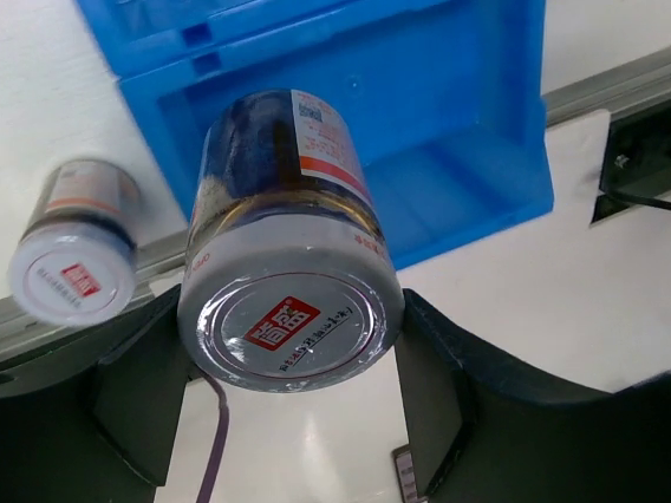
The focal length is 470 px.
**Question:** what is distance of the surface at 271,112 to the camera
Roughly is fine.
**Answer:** 16 cm.

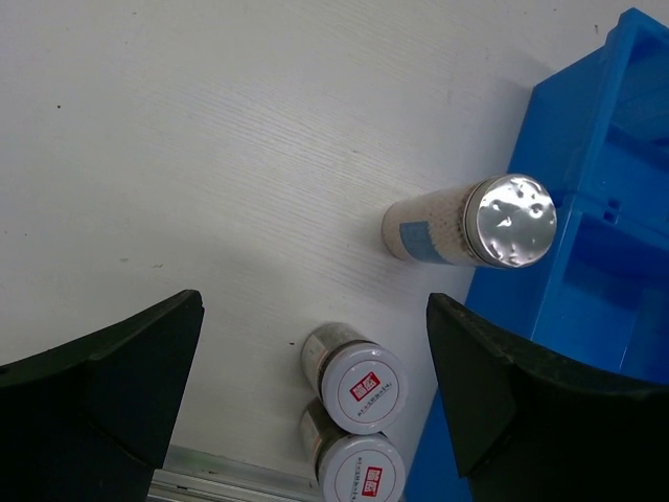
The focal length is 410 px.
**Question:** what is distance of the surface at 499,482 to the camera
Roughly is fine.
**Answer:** 9 cm.

